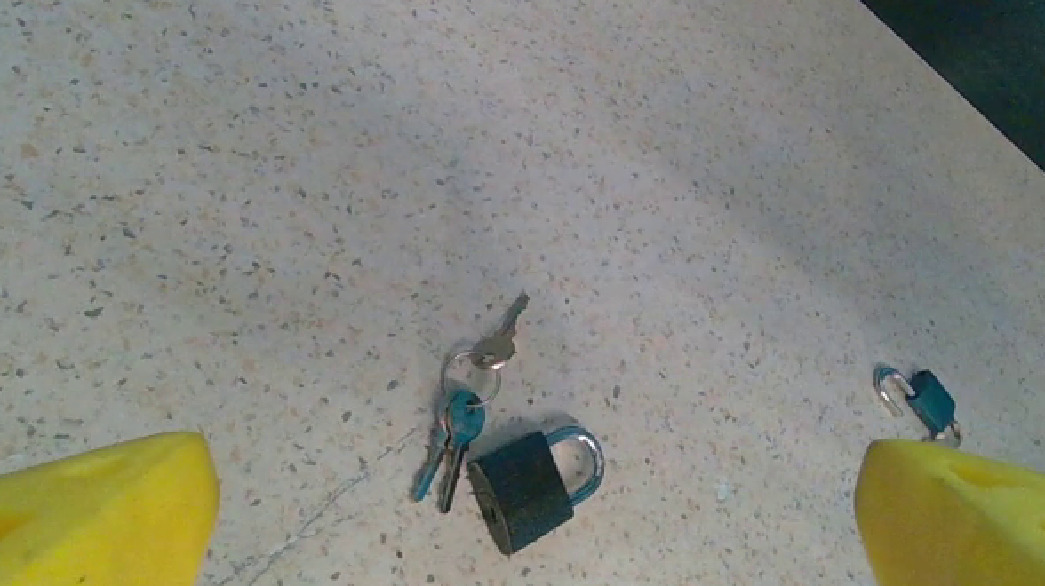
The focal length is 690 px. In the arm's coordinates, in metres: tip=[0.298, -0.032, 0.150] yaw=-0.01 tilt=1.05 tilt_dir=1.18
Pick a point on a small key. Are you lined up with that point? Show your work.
Small key: at (462, 416)
Spot straight below the gripper: (273, 521)
Gap right in the image ≈ 0.057 m
Gap up in the image ≈ 0.036 m
Image right, in the arm's axes = (cos(yaw), sin(yaw)) = (cos(-0.01), sin(-0.01)) = (1.000, -0.010)
Image up, in the arm's axes = (-sin(yaw), cos(yaw)) = (0.010, 1.000)
Move = gap right * image right + gap up * image up = 0.057 * (1.000, -0.010) + 0.036 * (0.010, 1.000) = (0.057, 0.035) m
Target = tip + move = (0.298, -0.032) + (0.057, 0.035) = (0.355, 0.003) m
Distance to move = sqrt(0.057^2 + 0.035^2) = 0.067 m
Lined up (within 0.02 m)? 0.067 >= 0.02, so no
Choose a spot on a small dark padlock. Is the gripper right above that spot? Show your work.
Small dark padlock: at (526, 501)
Spot straight below the gripper: (273, 521)
Gap right in the image ≈ 0.079 m
Gap up in the image ≈ 0.009 m
Image right, in the arm's axes = (cos(yaw), sin(yaw)) = (cos(-0.01), sin(-0.01)) = (1.000, -0.010)
Image up, in the arm's axes = (-sin(yaw), cos(yaw)) = (0.010, 1.000)
Move = gap right * image right + gap up * image up = 0.079 * (1.000, -0.010) + 0.009 * (0.010, 1.000) = (0.079, 0.008) m
Target = tip + move = (0.298, -0.032) + (0.079, 0.008) = (0.377, -0.024) m
Distance to move = sqrt(0.079^2 + 0.008^2) = 0.079 m
Lined up (within 0.02 m)? 0.079 >= 0.02, so no
